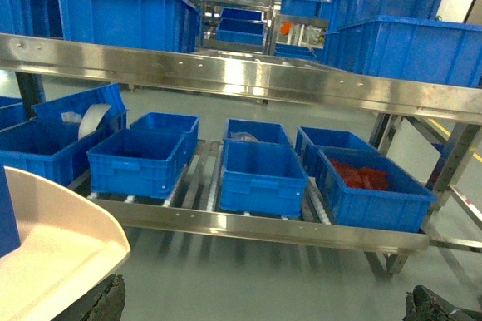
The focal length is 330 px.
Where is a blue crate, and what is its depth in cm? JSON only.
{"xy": [272, 186], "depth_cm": 129.3}
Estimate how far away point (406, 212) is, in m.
1.276
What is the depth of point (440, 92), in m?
1.000
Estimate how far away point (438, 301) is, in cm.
8.5
